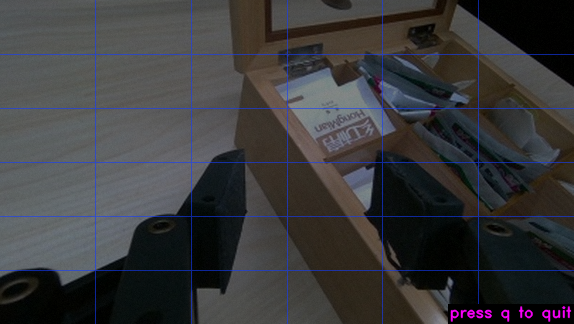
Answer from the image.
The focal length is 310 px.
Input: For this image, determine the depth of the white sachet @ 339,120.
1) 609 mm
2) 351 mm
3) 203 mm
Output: 3)
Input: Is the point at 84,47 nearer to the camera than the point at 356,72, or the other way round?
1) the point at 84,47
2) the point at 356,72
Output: 2)
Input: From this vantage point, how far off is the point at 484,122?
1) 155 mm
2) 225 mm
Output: 2)
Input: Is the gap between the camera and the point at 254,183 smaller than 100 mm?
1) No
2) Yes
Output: 1)
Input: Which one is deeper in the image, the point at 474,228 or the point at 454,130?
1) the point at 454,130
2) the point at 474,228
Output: 1)
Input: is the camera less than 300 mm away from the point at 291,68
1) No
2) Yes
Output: 2)
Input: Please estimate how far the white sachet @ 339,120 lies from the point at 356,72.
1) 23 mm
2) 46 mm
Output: 2)
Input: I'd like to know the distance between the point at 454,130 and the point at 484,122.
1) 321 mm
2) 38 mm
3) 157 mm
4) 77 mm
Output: 2)
